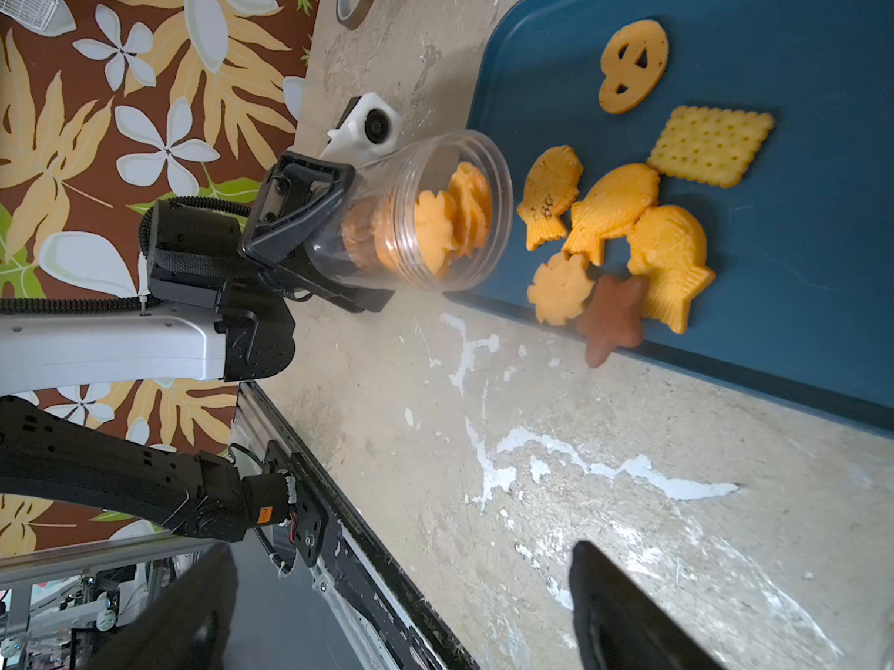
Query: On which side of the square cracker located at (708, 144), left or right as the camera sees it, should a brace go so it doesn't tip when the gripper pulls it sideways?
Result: Left.
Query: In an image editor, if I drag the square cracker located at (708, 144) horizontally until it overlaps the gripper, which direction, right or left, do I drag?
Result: Left.
